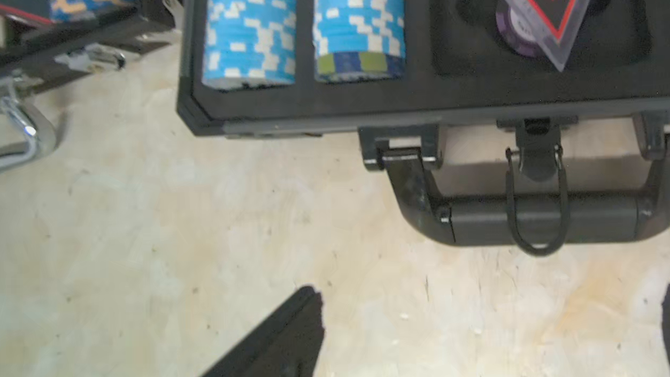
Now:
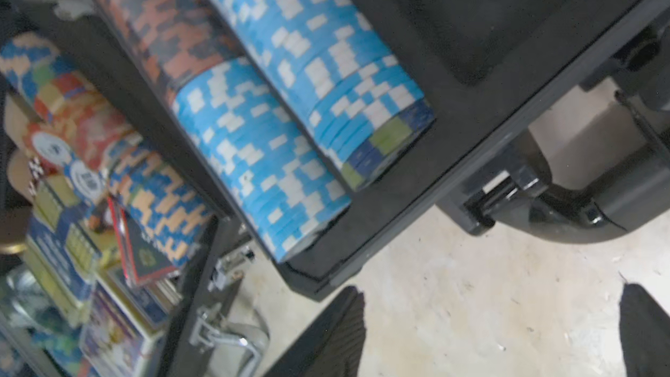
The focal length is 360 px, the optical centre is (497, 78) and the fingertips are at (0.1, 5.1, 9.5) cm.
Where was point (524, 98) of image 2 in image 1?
[462, 104]
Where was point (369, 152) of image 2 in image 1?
[353, 60]
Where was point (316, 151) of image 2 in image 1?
[301, 32]
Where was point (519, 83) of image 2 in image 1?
[466, 94]
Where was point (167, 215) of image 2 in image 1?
out of view
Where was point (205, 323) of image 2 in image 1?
[11, 86]
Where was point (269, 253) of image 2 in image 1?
[201, 67]
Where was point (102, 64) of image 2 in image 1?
out of view
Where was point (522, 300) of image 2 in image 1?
[340, 256]
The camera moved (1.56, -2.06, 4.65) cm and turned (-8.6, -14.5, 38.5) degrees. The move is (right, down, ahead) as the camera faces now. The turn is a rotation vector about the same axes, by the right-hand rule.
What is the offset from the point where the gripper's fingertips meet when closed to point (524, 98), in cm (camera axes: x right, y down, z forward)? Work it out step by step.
Match in image 1: (462, 104)
Lens distortion: small
With the camera's turn undone = (462, 104) rotated by (8.6, 14.5, -38.5) degrees = (553, 40)
Disparity in y = 40 - 98 = -58 px
Pixels from centre = 40 - 78 = -38 px
Depth = (focal length · move down - pixels from centre · move ahead) / disparity = (360 · (-2.06) - (-38) · 4.65) / (-58) = (-741.6 - (-176.7)) / (-58) = -564.9 / (-58) = 9.7 cm
Right of the camera = (x - centre x) · depth / focal length = (524 - 497) · 9.7 / 360 = 0.7 cm
Down from the camera = (y - centre y) · depth / focal length = (98 - 78) · 9.7 / 360 = 0.5 cm
From the fingertips = (right, down, depth) - fingertips = (0.7, 0.5, 9.7) - (0.1, 5.1, 9.5) = (0.6, -4.6, 0.2) cm
Between the fingers? no
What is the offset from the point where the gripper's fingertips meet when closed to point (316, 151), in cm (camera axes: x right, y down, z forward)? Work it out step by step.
Match in image 1: (301, 32)
Lens distortion: small
With the camera's turn undone = (301, 32) rotated by (8.6, 14.5, -38.5) degrees = (396, 80)
Disparity in x = 396 - 316 = 80 px
Pixels from centre = 396 - 497 = -101 px
Depth = (focal length · move right - pixels from centre · move ahead) / disparity = (360 · 1.56 - (-101) · 4.65) / 80 = (561.6 - (-469.65)) / 80 = 1031.25 / 80 = 12.9 cm
Right of the camera ≈ -6.5 cm
Down from the camera ≈ 2.4 cm
From the fingertips = (right, down, depth) - fingertips = (-6.5, 2.4, 12.9) - (0.1, 5.1, 9.5) = (-6.6, -2.7, 3.4) cm
Between the fingers? no
